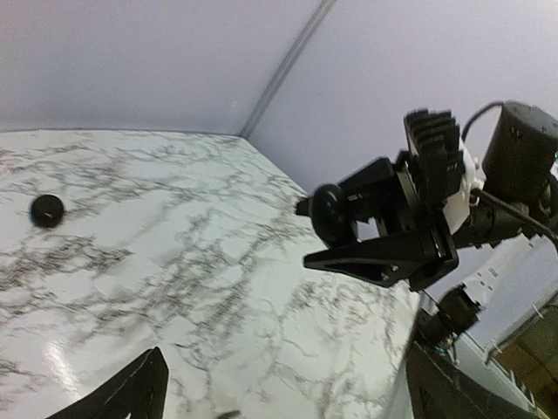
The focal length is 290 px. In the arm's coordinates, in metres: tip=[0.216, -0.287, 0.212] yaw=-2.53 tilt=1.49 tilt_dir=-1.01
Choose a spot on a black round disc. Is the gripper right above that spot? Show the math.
Black round disc: at (47, 207)
Where the gripper would land: below the picture
Gap right in the picture ≈ -0.231 m
Gap up in the picture ≈ 0.196 m
Picture right, in the arm's axes = (cos(yaw), sin(yaw)) = (cos(-2.53), sin(-2.53)) = (-0.819, -0.574)
Picture up, in the arm's axes = (-sin(yaw), cos(yaw)) = (0.574, -0.819)
Move = gap right * picture right + gap up * picture up = -0.231 * (-0.819, -0.574) + 0.196 * (0.574, -0.819) = (0.302, -0.028) m
Target = tip + move = (0.216, -0.287) + (0.302, -0.028) = (0.518, -0.315) m
Distance to move = sqrt(0.302^2 + (-0.028)^2) = 0.303 m
Lined up (within 0.02 m)? 0.303 >= 0.02, so no
